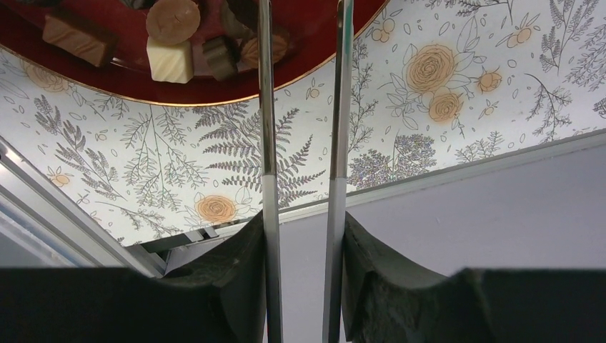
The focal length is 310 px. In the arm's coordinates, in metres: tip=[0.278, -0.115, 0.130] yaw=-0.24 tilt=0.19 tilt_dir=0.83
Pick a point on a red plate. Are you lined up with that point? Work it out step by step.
Red plate: at (306, 17)
Spot straight below the gripper: (290, 94)
Gap right in the image ≈ 0.013 m
Gap up in the image ≈ 0.058 m
Image right, in the arm's axes = (cos(yaw), sin(yaw)) = (cos(-0.24), sin(-0.24)) = (0.971, -0.238)
Image up, in the arm's axes = (-sin(yaw), cos(yaw)) = (0.238, 0.971)
Move = gap right · image right + gap up · image up = 0.013 · (0.971, -0.238) + 0.058 · (0.238, 0.971) = (0.026, 0.053) m
Goal = tip + move = (0.278, -0.115) + (0.026, 0.053) = (0.304, -0.062) m
Length of the move = √(0.026² + 0.053²) = 0.059 m
Lined up (within 0.02 m)? 0.059 ≥ 0.02, so no
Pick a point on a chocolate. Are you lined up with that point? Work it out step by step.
Chocolate: at (72, 32)
Spot straight below the gripper: (290, 94)
Gap right in the image ≈ -0.131 m
Gap up in the image ≈ 0.057 m
Image right, in the arm's axes = (cos(yaw), sin(yaw)) = (cos(-0.24), sin(-0.24)) = (0.971, -0.238)
Image up, in the arm's axes = (-sin(yaw), cos(yaw)) = (0.238, 0.971)
Move = gap right · image right + gap up · image up = -0.131 · (0.971, -0.238) + 0.057 · (0.238, 0.971) = (-0.114, 0.087) m
Goal = tip + move = (0.278, -0.115) + (-0.114, 0.087) = (0.164, -0.028) m
Length of the move = √((-0.114)² + 0.087²) = 0.143 m
Lined up (within 0.02 m)? 0.143 ≥ 0.02, so no
